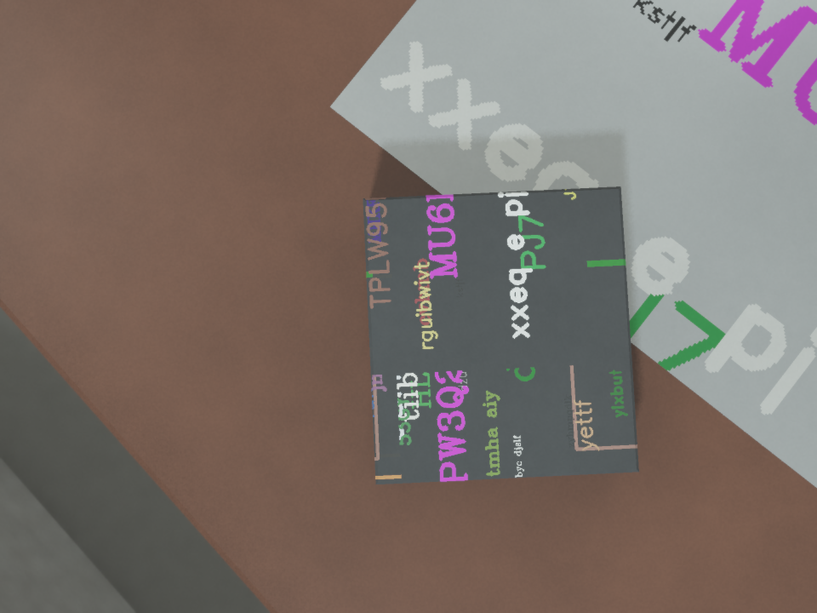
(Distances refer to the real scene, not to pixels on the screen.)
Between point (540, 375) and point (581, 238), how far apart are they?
0.040 m

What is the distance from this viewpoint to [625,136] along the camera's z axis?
1.307 feet

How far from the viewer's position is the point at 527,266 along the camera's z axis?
0.365m

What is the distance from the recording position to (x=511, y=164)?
1.304 feet

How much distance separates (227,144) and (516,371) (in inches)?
4.54

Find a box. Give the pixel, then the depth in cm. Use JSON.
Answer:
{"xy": [499, 335], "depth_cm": 36.3}

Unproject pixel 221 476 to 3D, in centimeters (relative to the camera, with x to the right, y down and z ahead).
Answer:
(-5.6, 5.1, 38.9)

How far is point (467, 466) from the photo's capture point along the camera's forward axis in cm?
36.0

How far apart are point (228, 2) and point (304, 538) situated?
6.54 inches

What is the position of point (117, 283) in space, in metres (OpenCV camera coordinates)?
(-0.088, -0.007, 0.395)

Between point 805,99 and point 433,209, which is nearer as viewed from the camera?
point 433,209

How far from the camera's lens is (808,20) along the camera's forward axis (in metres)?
0.402

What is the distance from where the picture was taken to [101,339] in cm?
39.3

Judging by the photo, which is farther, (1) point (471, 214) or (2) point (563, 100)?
(2) point (563, 100)

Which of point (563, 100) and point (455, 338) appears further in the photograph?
point (563, 100)

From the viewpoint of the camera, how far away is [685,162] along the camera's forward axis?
39.8 cm

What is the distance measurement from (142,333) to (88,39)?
0.093 m

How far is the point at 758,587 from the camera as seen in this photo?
15.21 inches
